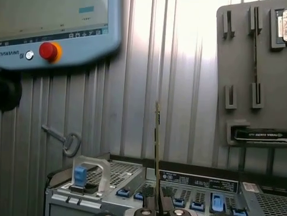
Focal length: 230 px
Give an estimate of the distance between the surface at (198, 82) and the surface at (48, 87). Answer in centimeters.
28.6
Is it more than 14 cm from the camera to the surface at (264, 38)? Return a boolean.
True
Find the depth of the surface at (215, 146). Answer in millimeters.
365
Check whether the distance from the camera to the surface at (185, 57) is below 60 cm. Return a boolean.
True
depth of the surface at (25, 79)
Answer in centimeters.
47.1
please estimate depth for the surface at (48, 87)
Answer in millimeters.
455
